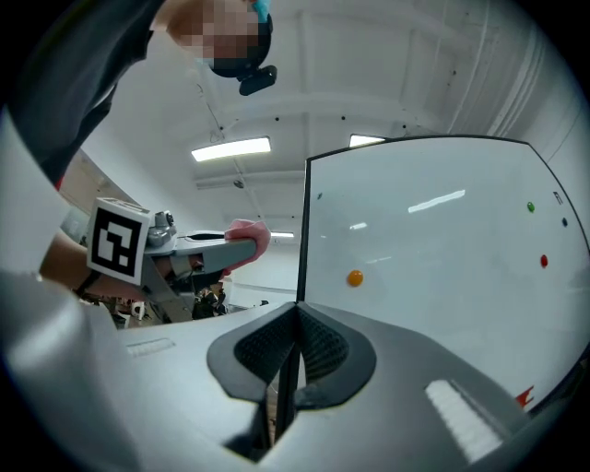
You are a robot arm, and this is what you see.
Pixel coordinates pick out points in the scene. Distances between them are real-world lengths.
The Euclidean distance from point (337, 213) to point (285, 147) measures 2.57 metres.
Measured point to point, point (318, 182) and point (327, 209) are 0.12 metres apart.
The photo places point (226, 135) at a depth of 2.11 metres.
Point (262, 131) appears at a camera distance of 2.09 metres.
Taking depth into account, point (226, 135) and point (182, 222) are 2.19 metres apart.
